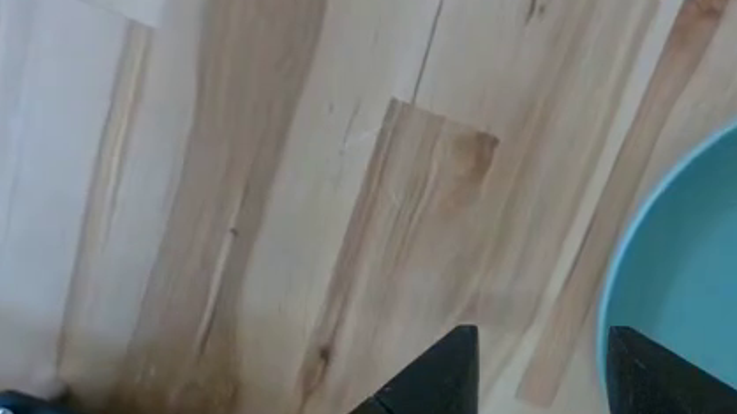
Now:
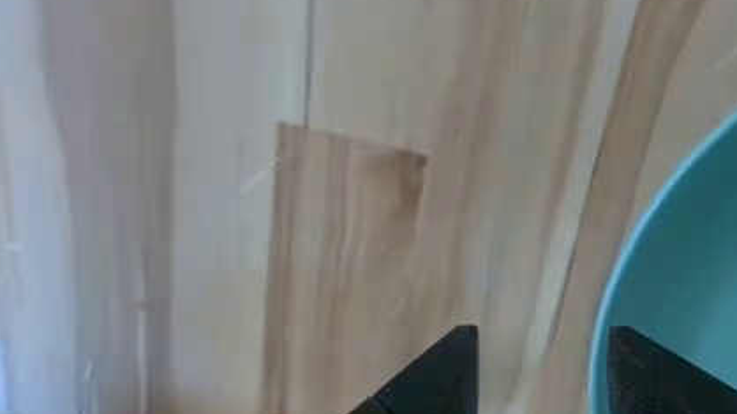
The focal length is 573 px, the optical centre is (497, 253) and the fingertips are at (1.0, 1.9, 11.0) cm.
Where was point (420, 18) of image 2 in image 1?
[514, 43]
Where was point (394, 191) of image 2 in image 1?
[469, 161]
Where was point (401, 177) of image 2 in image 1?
[477, 152]
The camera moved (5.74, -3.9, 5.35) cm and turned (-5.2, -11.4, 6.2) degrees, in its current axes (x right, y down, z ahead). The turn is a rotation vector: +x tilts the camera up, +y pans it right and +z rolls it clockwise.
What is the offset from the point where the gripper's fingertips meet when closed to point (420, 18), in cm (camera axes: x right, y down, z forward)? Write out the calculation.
Match in image 1: (514, 43)
Lens distortion: small
Without the rotation = (514, 43) rotated by (5.2, 11.4, -6.2) degrees = (606, -31)
Disparity in x = 606 − 420 = 186 px
Pixels from centre = 606 − 497 = 109 px
Depth = (focal length × move right − pixels from centre × move ahead) / disparity = (573 × 5.74 − 109 × 5.35) / 186 = (3289.02 − 583.15) / 186 = 2705.87 / 186 = 14.5 cm
Right of the camera = (x − centre x) × depth / focal length = (420 − 497) × 14.5 / 573 = -1.9 cm
Down from the camera = (y − centre y) × depth / focal length = (18 − 253) × 14.5 / 573 = -5.9 cm
From the fingertips = (right, down, depth) − fingertips = (-1.9, -5.9, 14.5) − (1.0, 1.9, 11.0) = (-2.9, -7.8, 3.5) cm
Between the fingers? no
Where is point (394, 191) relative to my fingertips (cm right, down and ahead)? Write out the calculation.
Match in image 1: (469, 161)
Lens distortion: small
Without the rotation = (469, 161) rotated by (5.2, 11.4, -6.2) degrees = (571, 103)
Disparity in x = 571 − 394 = 177 px
Pixels from centre = 571 − 497 = 74 px
Depth = (focal length × move right − pixels from centre × move ahead) / disparity = (573 × 5.74 − 74 × 5.35) / 177 = (3289.02 − 395.9) / 177 = 2893.12 / 177 = 16.3 cm
Right of the camera = (x − centre x) × depth / focal length = (394 − 497) × 16.3 / 573 = -2.9 cm
Down from the camera = (y − centre y) × depth / focal length = (191 − 253) × 16.3 / 573 = -1.8 cm
From the fingertips = (right, down, depth) − fingertips = (-2.9, -1.8, 16.3) − (1.0, 1.9, 11.0) = (-3.9, -3.7, 5.3) cm
Between the fingers? no
